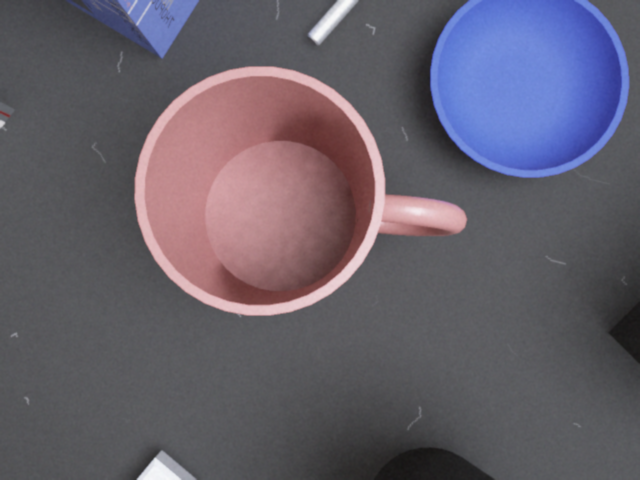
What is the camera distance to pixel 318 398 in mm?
275

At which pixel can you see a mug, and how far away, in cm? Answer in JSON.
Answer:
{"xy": [269, 192], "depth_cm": 27.5}

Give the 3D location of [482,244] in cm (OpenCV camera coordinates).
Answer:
(8.1, 0.2, 27.8)

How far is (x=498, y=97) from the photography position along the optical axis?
10.91 inches

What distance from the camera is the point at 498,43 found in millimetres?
278

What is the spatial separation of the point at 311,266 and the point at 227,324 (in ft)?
0.166

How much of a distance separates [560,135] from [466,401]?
5.44 inches

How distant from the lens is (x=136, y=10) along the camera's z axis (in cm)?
23.5

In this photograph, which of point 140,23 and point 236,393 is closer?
point 140,23

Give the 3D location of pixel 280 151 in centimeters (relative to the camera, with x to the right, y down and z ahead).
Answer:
(-1.9, -4.4, 27.6)

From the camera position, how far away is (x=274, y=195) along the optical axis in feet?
0.901

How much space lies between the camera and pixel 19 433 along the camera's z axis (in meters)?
0.274

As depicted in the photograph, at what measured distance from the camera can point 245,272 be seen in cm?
27.3

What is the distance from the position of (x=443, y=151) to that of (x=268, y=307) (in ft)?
0.475

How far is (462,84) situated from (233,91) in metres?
0.134

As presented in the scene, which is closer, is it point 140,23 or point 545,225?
point 140,23

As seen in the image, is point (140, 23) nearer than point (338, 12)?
Yes

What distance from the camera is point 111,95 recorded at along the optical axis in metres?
0.281
